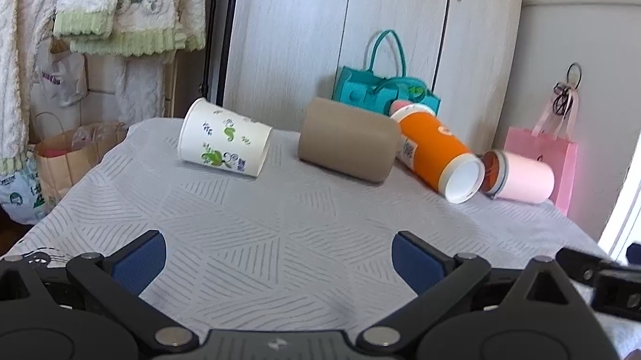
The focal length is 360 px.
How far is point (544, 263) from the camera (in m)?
0.074
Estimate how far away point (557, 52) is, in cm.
87.3
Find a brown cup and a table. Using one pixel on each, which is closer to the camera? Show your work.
Brown cup: pixel (347, 147), depth ≈ 37.0 cm
Table: pixel (270, 238), depth ≈ 26.0 cm
Depths: 26.0 < 37.0
Answer: table
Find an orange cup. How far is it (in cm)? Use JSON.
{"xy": [437, 157], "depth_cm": 37.4}
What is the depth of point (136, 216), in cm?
25.3
